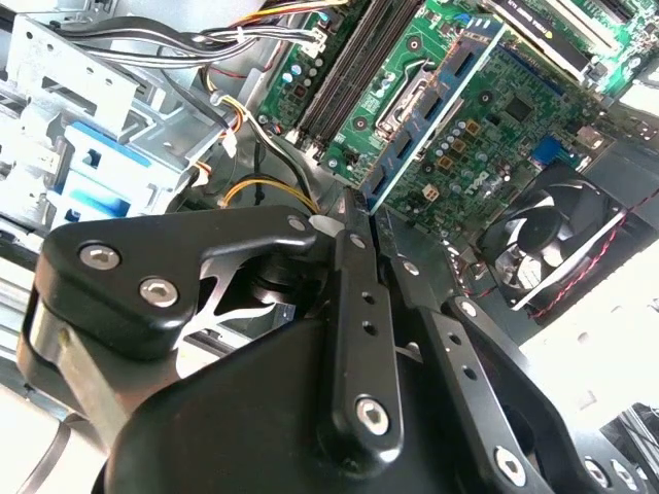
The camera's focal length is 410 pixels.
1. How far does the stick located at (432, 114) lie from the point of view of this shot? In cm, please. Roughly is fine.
Relative to the camera, the stick located at (432, 114) sits at a depth of 15 cm.
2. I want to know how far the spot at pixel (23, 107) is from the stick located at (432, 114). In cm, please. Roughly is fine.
The direct distance between the spot at pixel (23, 107) and the stick located at (432, 114) works out to 21 cm.
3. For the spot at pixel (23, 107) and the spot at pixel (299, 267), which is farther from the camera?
Looking at the spot at pixel (23, 107) and the spot at pixel (299, 267), the one further back is the spot at pixel (23, 107).
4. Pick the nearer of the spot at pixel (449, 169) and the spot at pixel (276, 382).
Weighing the spot at pixel (449, 169) against the spot at pixel (276, 382) for camera distance, the nearer is the spot at pixel (276, 382).
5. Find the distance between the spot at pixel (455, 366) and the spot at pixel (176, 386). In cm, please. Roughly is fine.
A string stretched from the spot at pixel (455, 366) to the spot at pixel (176, 386) would measure 5 cm.
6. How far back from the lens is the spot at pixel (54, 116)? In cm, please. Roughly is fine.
The camera is separated from the spot at pixel (54, 116) by 21 cm.
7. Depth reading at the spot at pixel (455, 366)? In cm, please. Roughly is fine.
From the lens, the spot at pixel (455, 366) is about 8 cm away.
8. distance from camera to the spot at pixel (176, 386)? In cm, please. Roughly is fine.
The range from the camera to the spot at pixel (176, 386) is 6 cm.
